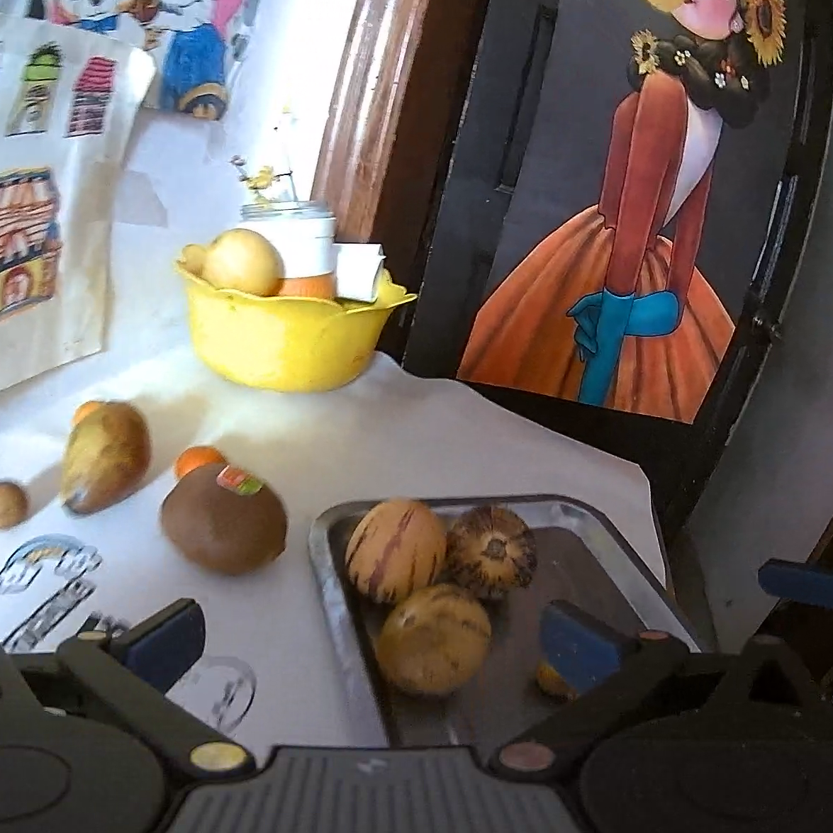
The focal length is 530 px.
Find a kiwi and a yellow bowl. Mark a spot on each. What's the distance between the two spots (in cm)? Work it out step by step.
Kiwi: pixel (224, 524), depth ≈ 24.0 cm
Yellow bowl: pixel (290, 337), depth ≈ 38.8 cm
Offset across the image ≈ 12.9 cm
Depth offset = 38.8 - 24.0 = 14.8 cm
Total distance = sqrt(offset across the image^2 + depth offset^2) = sqrt(12.9^2 + 14.8^2) = 19.6 cm
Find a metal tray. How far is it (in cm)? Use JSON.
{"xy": [602, 546], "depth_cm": 32.4}
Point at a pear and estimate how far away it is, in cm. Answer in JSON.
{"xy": [105, 457], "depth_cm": 26.0}
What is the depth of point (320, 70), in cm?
42.6
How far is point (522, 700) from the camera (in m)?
0.23
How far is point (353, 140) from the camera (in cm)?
45.5
